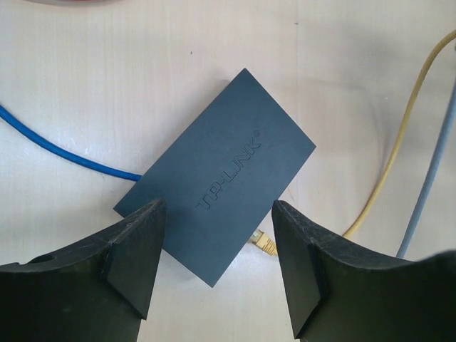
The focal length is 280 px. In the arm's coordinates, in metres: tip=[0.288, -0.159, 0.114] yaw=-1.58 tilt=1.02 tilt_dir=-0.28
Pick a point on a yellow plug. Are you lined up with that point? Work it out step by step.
Yellow plug: at (260, 239)
Spot straight below the gripper: (183, 202)
Offset right in the image ≈ 0.068 m
Offset up in the image ≈ -0.033 m
Image right, in the arm's axes = (cos(yaw), sin(yaw)) = (cos(-1.58), sin(-1.58)) = (-0.009, -1.000)
Image up, in the arm's axes = (-sin(yaw), cos(yaw)) = (1.000, -0.009)
Move = offset right × image right + offset up × image up = 0.068 × (-0.009, -1.000) + (-0.033) × (1.000, -0.009) = (-0.034, -0.068) m
New position = tip + move = (0.288, -0.159) + (-0.034, -0.068) = (0.254, -0.227) m
Distance to move = √((-0.034)² + (-0.068)²) = 0.076 m
Lined up (within 0.02 m)? 0.076 ≥ 0.02, so no
